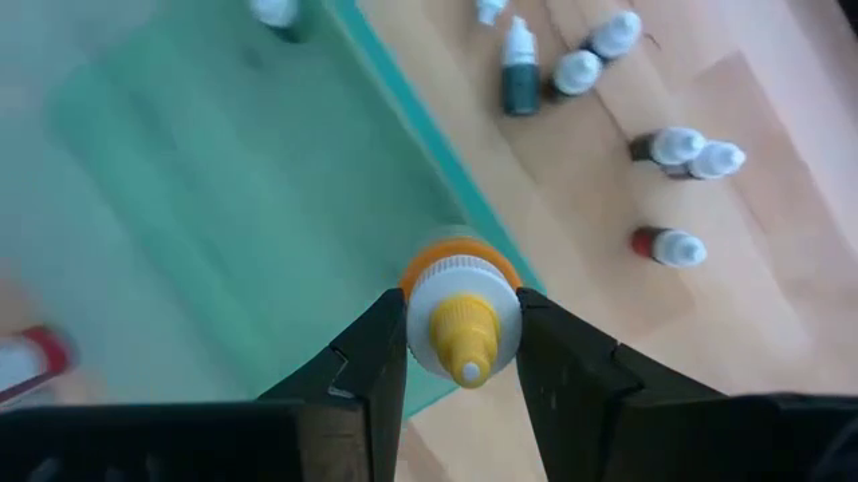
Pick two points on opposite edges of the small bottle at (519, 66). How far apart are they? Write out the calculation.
True size ≈ 1.7 cm
Edges: (503, 66), (538, 66)
Size in the image = 538 − 503 = 35 px
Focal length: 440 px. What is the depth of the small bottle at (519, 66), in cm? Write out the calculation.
Distance = focal length × true size ÷ size in the image = 440 × 1.7 ÷ 35 = 21.4 cm
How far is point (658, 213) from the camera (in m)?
0.242
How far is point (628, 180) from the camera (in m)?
0.240
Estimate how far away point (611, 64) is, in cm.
23.4
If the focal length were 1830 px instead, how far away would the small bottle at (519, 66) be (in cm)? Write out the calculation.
Distance = focal length × true size ÷ size in the image = 1830 × 1.7 ÷ 35 = 88.9 cm
